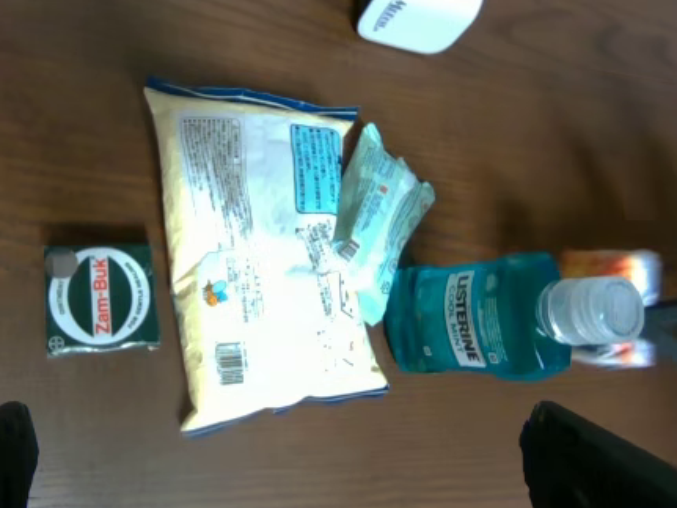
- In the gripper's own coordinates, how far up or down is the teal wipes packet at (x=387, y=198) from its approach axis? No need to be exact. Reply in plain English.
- The gripper's vertical error to the teal wipes packet at (x=387, y=198), expressed in its own frame, is 2 inches down.
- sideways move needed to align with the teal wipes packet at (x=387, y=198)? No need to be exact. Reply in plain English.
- I'd say 3 inches right.
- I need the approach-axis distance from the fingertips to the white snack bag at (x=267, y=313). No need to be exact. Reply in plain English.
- Still 7 inches.
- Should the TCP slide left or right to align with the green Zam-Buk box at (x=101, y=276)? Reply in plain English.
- Left, judging by the image.
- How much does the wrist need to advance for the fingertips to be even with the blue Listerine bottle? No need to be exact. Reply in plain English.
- I'd say 7 inches.
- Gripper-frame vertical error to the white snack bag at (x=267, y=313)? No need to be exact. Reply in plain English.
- The up/down offset of the white snack bag at (x=267, y=313) from the tool axis, in the tool frame, is 4 inches down.
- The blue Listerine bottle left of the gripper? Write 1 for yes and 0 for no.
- 0
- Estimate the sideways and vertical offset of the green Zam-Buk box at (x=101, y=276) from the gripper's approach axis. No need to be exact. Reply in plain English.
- The gripper should go 4 inches left and 3 inches down.
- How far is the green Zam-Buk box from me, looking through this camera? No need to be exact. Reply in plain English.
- 12 inches.
